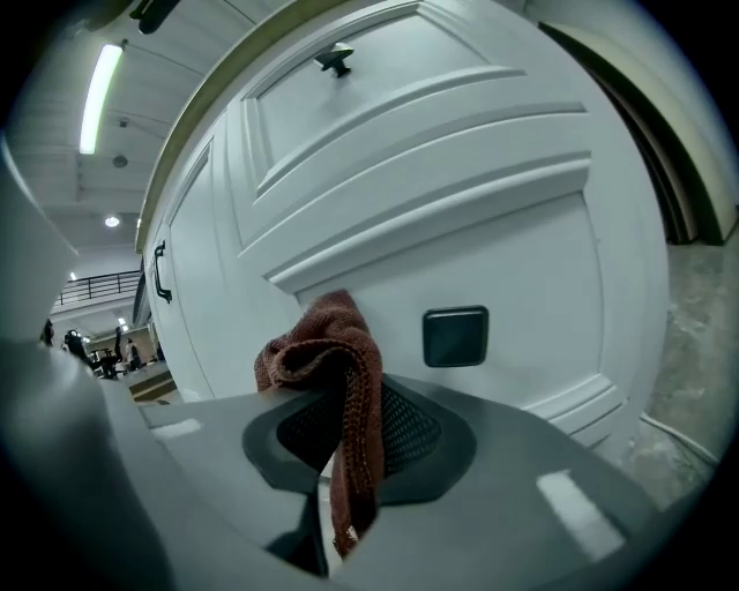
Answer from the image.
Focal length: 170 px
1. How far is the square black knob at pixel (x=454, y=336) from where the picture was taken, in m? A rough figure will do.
0.08 metres
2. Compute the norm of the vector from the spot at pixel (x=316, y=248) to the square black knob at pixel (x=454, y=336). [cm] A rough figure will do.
9 centimetres
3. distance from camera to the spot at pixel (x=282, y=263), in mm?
115 millimetres
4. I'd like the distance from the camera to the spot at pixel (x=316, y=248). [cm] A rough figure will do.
11 centimetres
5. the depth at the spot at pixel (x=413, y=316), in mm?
98 millimetres
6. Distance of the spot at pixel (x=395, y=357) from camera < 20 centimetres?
yes
